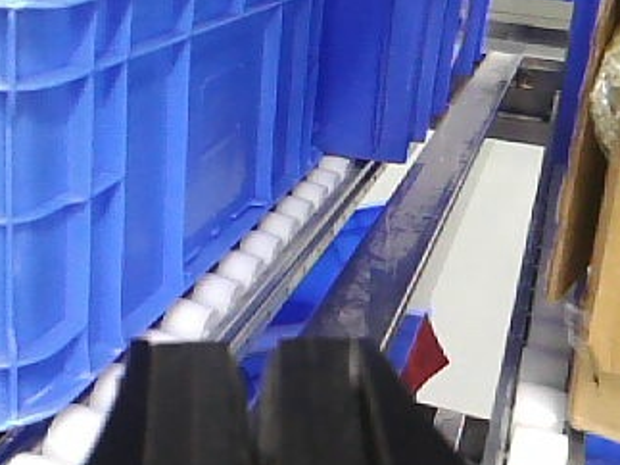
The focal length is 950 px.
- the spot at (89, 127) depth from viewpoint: 350 millimeters
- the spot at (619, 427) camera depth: 413 millimeters
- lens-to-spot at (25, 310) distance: 352 millimeters
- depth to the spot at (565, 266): 408 millimeters
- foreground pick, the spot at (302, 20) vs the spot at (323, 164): the spot at (302, 20)
